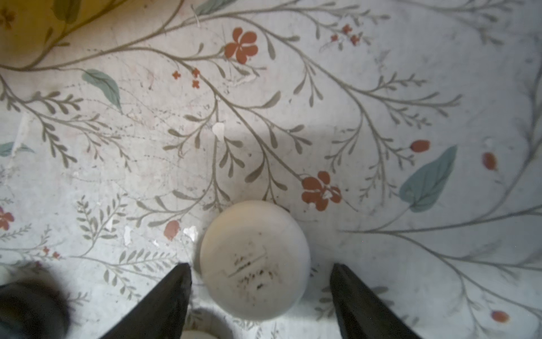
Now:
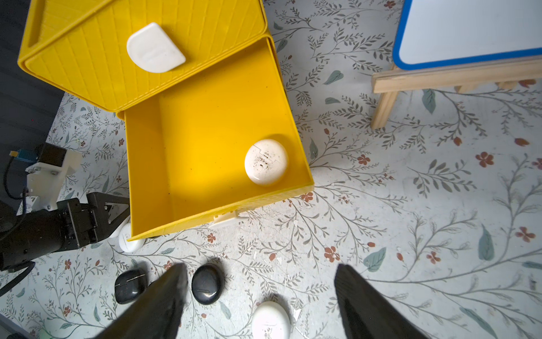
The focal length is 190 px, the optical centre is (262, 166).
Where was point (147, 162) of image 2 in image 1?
out of view
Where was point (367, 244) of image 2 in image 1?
[408, 148]
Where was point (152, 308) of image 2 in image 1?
on the gripper
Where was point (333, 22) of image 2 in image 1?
out of view
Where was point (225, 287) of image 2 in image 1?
[74, 319]
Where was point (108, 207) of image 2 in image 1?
out of view
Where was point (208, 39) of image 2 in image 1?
out of view
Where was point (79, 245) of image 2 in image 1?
out of view
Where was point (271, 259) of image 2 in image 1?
[171, 236]
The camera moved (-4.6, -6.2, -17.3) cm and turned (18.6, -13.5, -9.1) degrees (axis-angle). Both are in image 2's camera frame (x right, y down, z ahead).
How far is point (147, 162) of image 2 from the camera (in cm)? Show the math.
In image 1: out of view, so can't triangulate
Estimated depth ≈ 23.1 cm
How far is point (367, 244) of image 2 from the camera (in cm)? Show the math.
In image 1: (408, 148)
Lens distortion: small
Corrected for the turn = (408, 148) rotated by (-18.6, 13.5, 9.1) degrees = (504, 250)
Disparity in x = 504 - 367 = 137 px
Pixels from centre = 504 - 262 = 242 px
Depth = (focal length * move right - pixels from centre * move ahead) / disparity = (190 * (-4.6) - 242 * (-17.3)) / 137 = (-874 - (-4186.6)) / 137 = 3312.6 / 137 = 24.2 cm
